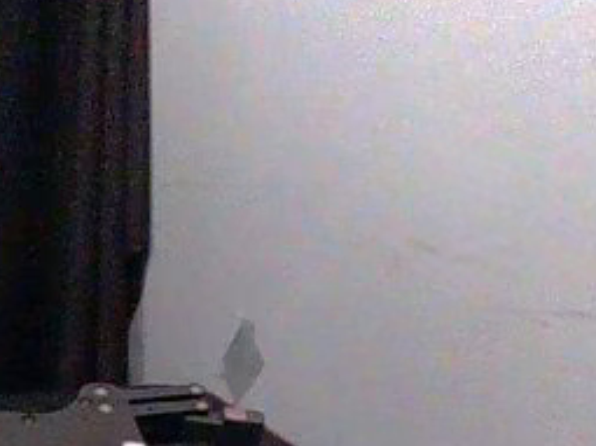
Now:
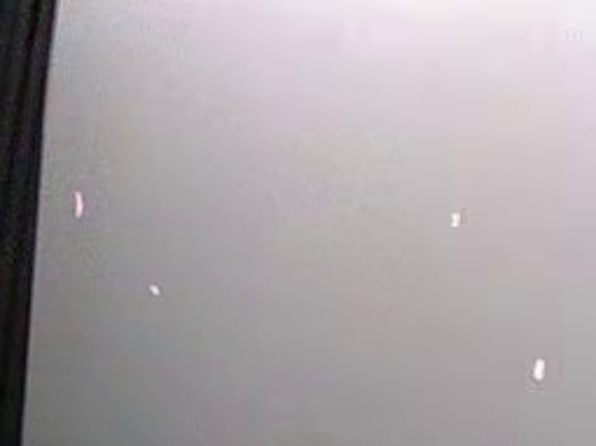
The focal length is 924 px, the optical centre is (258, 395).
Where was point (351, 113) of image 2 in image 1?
out of view
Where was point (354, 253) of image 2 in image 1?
out of view
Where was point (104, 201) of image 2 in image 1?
out of view
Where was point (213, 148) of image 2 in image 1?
out of view
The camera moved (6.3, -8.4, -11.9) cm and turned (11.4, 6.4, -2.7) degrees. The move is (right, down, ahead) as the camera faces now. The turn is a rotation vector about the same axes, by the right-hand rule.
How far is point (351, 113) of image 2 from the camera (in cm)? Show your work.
Same point in image 1: out of view, so can't triangulate
Estimated depth ≈ 65.7 cm
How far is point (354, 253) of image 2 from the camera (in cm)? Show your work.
Same point in image 1: out of view, so can't triangulate
Estimated depth ≈ 64.4 cm
